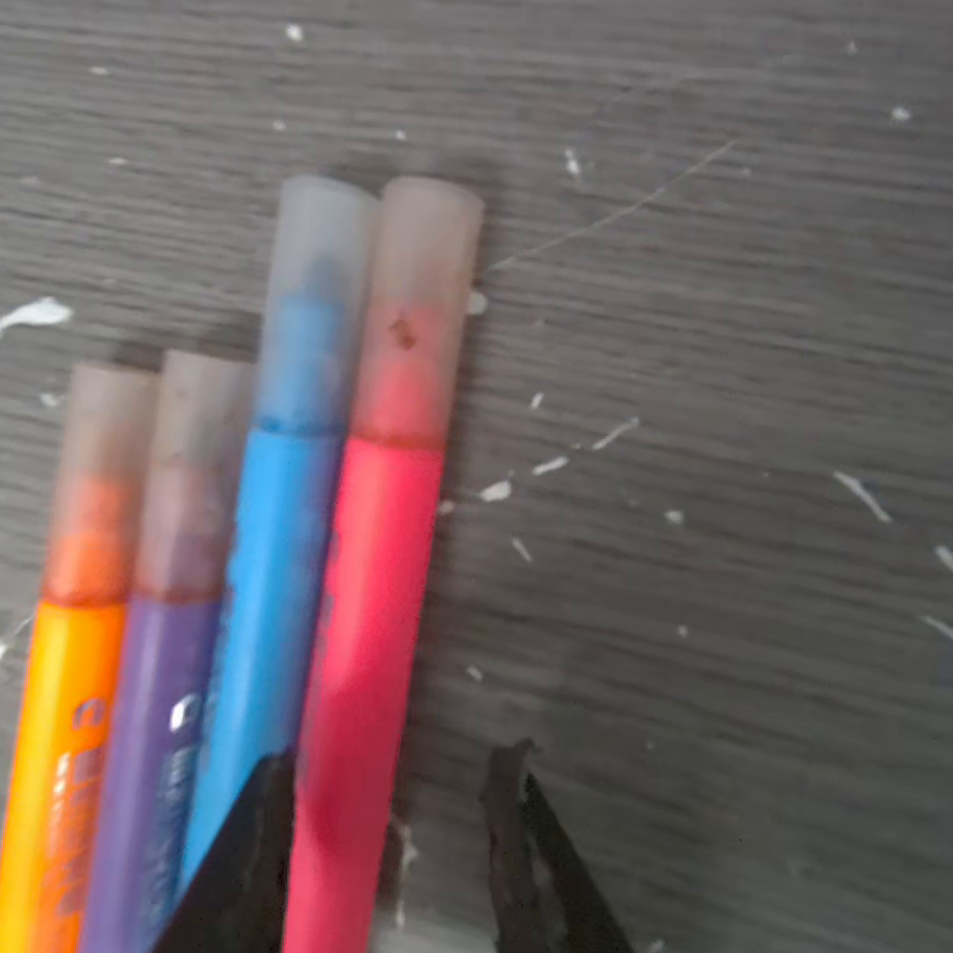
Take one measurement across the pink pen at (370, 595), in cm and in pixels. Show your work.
True span ≈ 1.5 cm
Endpoints: (322, 588), (422, 603)
Span in the image = √((422 − 322)² + (603 − 588)²) = 101 px
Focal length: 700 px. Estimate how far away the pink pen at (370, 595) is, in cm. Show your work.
Distance = focal length × true span ÷ span in the image = 700 × 1.5 ÷ 101 = 10.4 cm
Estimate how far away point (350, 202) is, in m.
0.103
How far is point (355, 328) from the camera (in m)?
0.104
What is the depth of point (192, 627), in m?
0.109
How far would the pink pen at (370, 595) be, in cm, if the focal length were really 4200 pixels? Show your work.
Distance = focal length × true span ÷ span in the image = 4200 × 1.5 ÷ 101 = 62.4 cm
